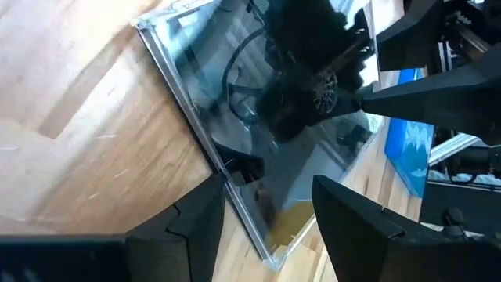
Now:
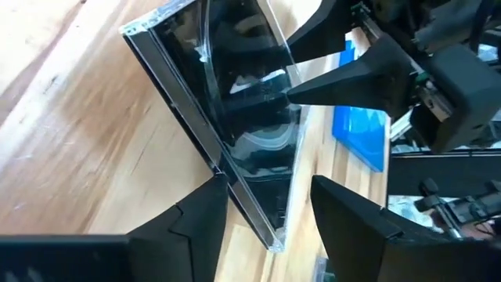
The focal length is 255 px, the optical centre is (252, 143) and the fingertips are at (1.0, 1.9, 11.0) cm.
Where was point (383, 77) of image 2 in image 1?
[491, 91]
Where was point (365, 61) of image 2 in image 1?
[476, 69]
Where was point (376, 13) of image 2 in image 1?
[486, 20]
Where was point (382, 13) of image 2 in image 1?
[496, 19]
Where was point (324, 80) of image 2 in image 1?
[416, 84]
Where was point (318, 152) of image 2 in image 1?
[370, 171]
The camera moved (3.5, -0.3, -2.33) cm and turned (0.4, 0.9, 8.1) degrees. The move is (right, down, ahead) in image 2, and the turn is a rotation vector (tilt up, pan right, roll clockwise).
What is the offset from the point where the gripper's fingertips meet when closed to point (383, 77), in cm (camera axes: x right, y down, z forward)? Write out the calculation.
In image 1: (491, 91)
Lens distortion: small
Corrected for the turn = (491, 91) rotated by (-0.4, -0.9, -8.1) degrees = (474, 61)
Disparity in x = 474 - 383 = 91 px
Pixels from centre = 474 - 252 = 222 px
Depth = (focal length × move right - pixels from centre × move ahead) / disparity = (255 × 3.5 - 222 × (-2.33)) / 91 = (892.5 - (-517.26)) / 91 = 1409.76 / 91 = 15.5 cm
Right of the camera ≈ 8.1 cm
Down from the camera ≈ -4.1 cm
Offset = (right, down, depth) - fingertips = (8.1, -4.1, 15.5) - (1.0, 1.9, 11.0) = (7.1, -6.0, 4.5) cm
If I closed now, would that point be between the fingertips? no
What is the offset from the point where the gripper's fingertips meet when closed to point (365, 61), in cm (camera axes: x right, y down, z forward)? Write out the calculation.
In image 1: (476, 69)
Lens distortion: small
Corrected for the turn = (476, 69) rotated by (-0.4, -0.9, -8.1) degrees = (456, 42)
Disparity in x = 456 - 365 = 91 px
Pixels from centre = 456 - 252 = 204 px
Depth = (focal length × move right - pixels from centre × move ahead) / disparity = (255 × 3.5 - 204 × (-2.33)) / 91 = (892.5 - (-475.32)) / 91 = 1367.82 / 91 = 15.0 cm
Right of the camera = (x - centre x) × depth / focal length = (365 - 252) × 15.0 / 255 = 6.6 cm
Down from the camera = (y - centre y) × depth / focal length = (61 - 143) × 15.0 / 255 = -4.8 cm
Offset = (right, down, depth) - fingertips = (6.6, -4.8, 15.0) - (1.0, 1.9, 11.0) = (5.6, -6.7, 4.0) cm
If I closed now, would that point be between the fingertips? no
